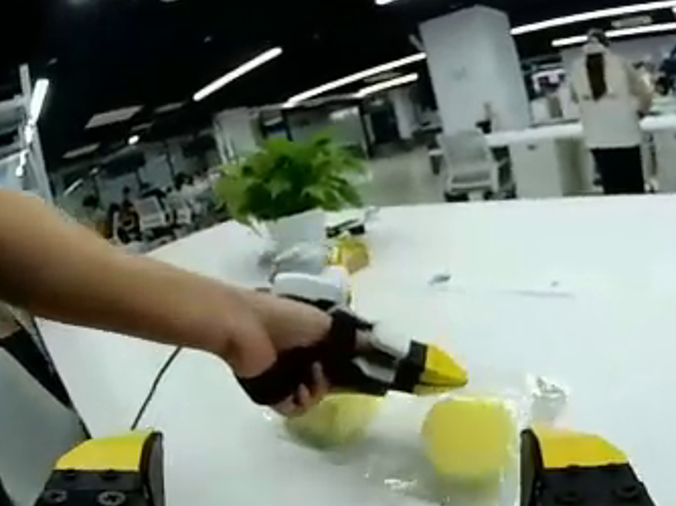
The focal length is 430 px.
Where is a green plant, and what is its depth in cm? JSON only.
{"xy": [284, 179], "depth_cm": 98.0}
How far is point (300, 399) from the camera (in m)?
0.33
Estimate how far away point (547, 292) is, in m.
0.59
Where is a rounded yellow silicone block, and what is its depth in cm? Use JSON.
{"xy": [468, 432], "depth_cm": 30.9}
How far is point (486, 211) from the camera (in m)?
1.15
